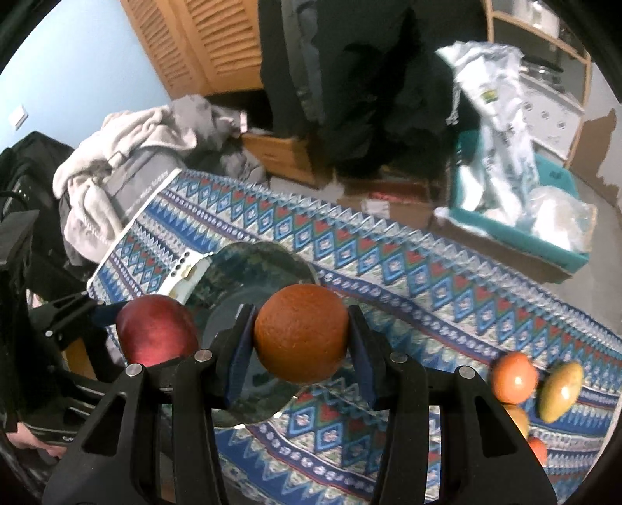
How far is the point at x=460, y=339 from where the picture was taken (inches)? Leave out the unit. 8.9
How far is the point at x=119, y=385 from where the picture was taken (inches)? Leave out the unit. 2.1
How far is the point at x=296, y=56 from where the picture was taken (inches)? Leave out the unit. 14.9
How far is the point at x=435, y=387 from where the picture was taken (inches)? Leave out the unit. 2.4
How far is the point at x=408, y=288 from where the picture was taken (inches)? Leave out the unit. 10.3
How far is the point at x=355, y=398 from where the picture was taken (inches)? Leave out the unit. 8.3
